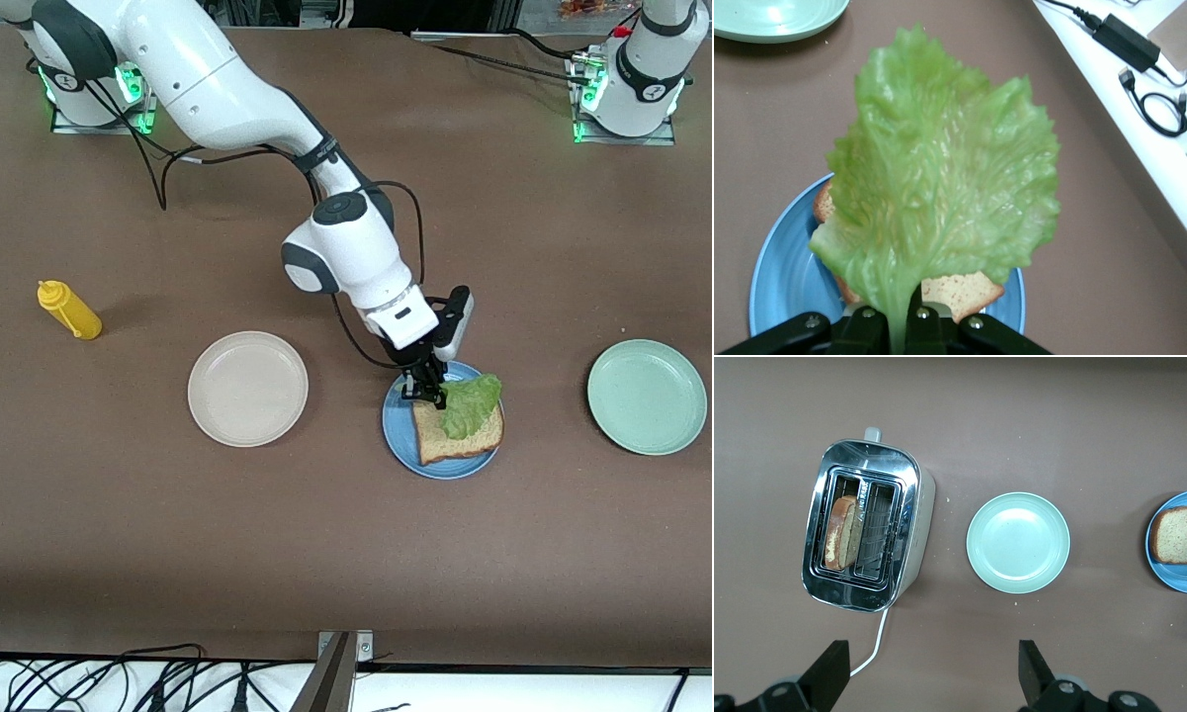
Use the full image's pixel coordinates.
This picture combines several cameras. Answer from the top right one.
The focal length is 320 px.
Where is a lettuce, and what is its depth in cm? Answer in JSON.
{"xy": [940, 190], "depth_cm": 12.3}
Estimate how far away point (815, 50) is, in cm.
33.3
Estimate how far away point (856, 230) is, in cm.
13.7
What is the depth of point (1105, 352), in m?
0.283
